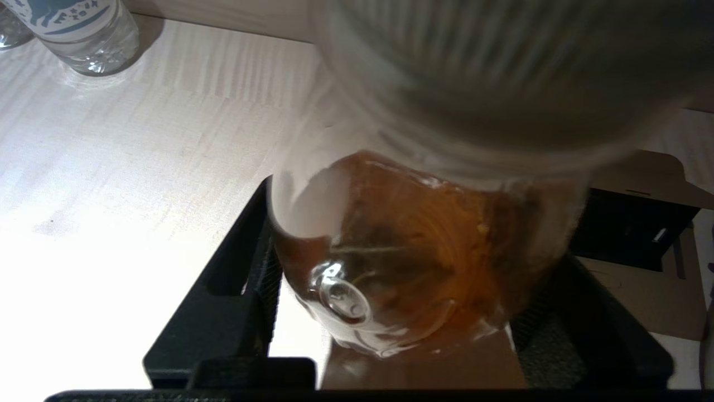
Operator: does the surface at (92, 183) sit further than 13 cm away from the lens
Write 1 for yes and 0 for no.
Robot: 1
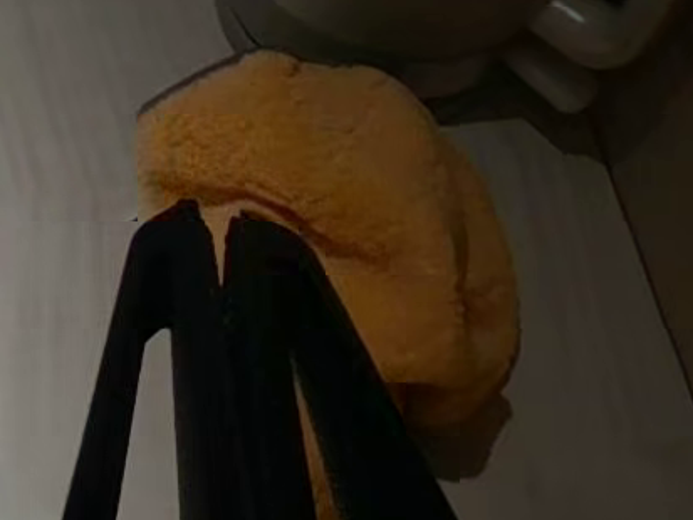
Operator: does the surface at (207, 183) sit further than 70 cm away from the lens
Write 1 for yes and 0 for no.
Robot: 0
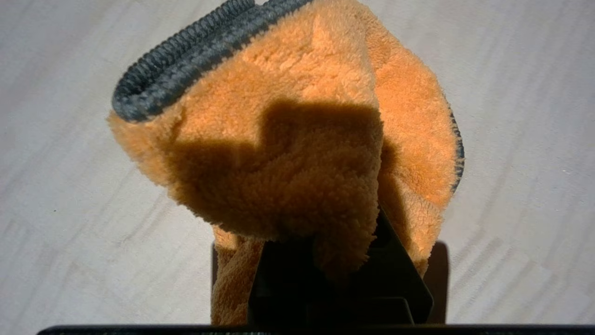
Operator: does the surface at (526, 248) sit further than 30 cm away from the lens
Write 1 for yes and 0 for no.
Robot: 0
